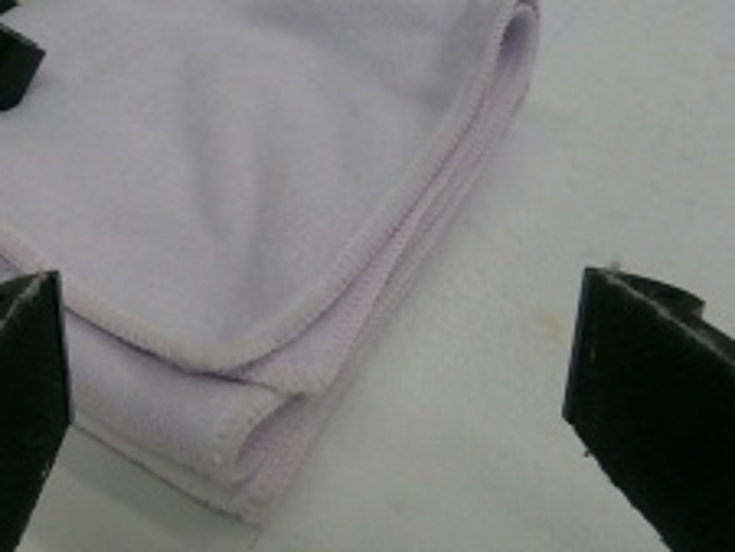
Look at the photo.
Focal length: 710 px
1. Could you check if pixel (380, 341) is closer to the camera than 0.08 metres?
Nope.
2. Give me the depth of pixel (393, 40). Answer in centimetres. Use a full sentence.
Pixel (393, 40) appears at a camera distance of 23.8 centimetres.
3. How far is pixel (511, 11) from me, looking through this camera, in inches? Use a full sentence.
Pixel (511, 11) lies at roughly 9.0 inches from the camera.
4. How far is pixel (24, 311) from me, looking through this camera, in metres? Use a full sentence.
The camera sees pixel (24, 311) at a depth of 0.082 metres.
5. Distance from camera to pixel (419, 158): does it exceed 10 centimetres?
Yep.
